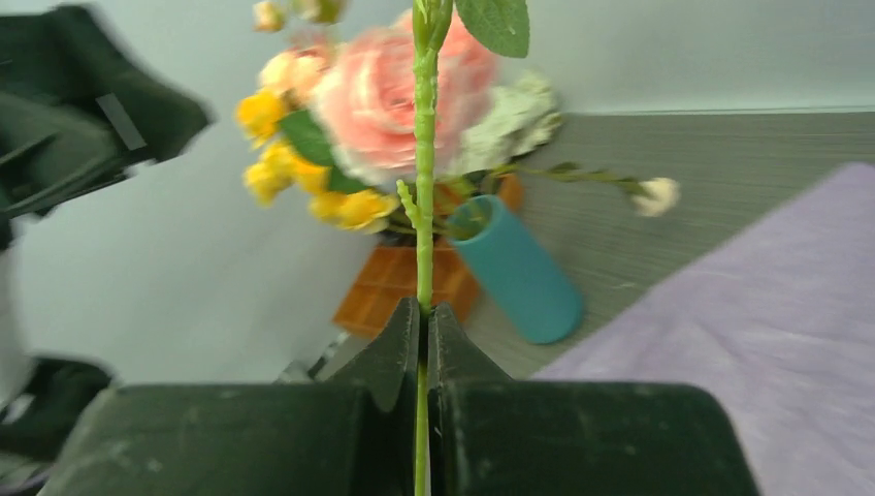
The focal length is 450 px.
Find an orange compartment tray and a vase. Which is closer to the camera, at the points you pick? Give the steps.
Orange compartment tray: pixel (384, 283), depth ≈ 80.8 cm
Vase: pixel (515, 269), depth ≈ 50.2 cm
Comparison: 50.2 < 80.8
Closer to the camera: vase
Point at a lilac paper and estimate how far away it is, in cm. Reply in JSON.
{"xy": [751, 328], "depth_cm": 46.3}
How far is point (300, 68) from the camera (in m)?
0.444
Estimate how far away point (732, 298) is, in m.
0.493
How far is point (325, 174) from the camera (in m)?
0.411
